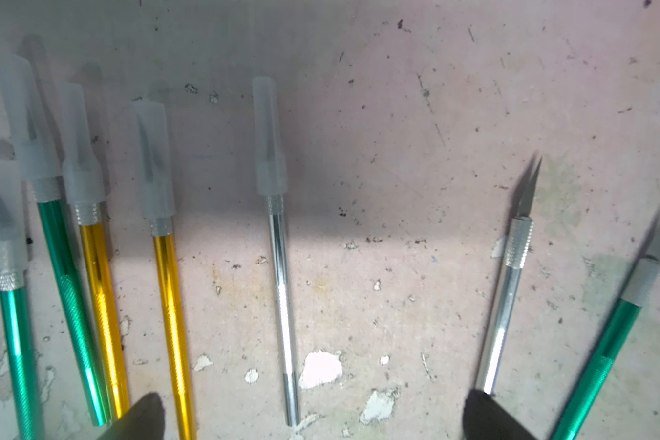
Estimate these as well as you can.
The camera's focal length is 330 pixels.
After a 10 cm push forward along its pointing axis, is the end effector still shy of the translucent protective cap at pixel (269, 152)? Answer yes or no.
No.
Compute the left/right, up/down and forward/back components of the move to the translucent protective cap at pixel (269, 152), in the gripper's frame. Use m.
0.018 m to the left, 0.048 m up, 0.064 m forward.
